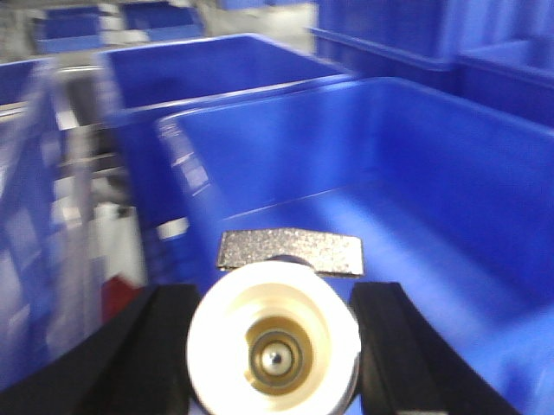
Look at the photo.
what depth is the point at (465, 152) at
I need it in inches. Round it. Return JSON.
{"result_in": 20}

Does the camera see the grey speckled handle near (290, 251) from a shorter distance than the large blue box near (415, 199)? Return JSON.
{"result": true}

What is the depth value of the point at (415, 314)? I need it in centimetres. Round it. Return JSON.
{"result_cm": 9}

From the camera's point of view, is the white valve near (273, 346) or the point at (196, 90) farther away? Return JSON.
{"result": "point at (196, 90)"}

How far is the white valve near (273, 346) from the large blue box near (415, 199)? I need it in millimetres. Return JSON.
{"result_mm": 530}

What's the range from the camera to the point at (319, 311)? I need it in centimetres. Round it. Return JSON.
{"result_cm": 10}

